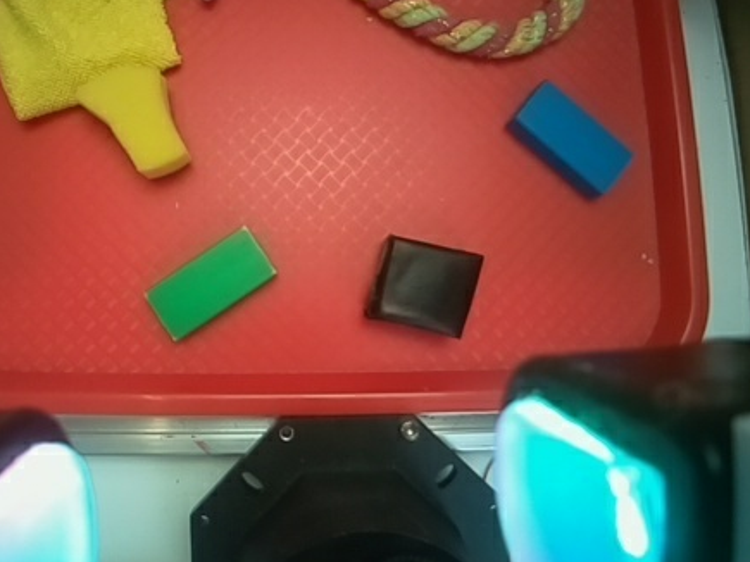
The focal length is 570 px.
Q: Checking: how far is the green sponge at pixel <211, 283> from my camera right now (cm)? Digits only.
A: 27.9
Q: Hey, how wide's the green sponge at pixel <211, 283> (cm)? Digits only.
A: 2.9
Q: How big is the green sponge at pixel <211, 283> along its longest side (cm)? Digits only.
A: 6.0
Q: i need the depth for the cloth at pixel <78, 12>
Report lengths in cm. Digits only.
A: 27.9
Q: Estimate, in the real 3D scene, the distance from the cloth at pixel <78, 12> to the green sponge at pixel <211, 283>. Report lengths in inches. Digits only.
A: 5.9
